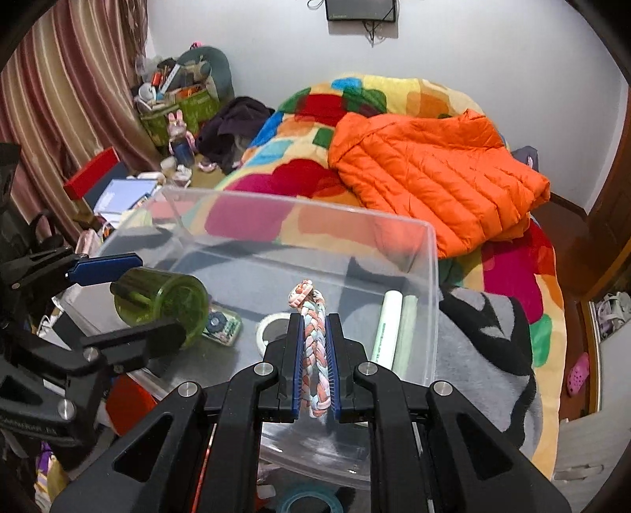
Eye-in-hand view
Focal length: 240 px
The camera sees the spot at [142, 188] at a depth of 697 mm.
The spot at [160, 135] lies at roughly 1401 mm from the camera.
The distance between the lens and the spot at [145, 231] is 203 mm.
